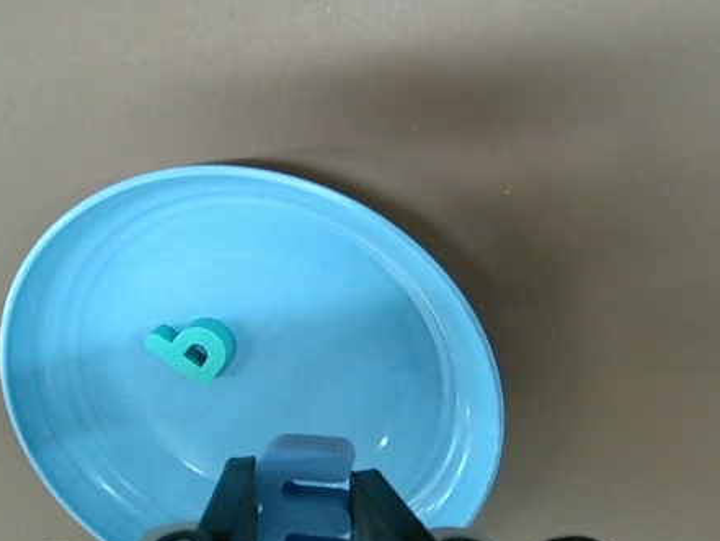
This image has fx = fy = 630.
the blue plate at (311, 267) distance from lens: 23.7 centimetres
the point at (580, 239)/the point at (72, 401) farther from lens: The point at (72, 401)
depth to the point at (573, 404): 25.4 centimetres
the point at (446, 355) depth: 23.9 centimetres
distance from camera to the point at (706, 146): 21.2 centimetres
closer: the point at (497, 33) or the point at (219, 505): The point at (219, 505)
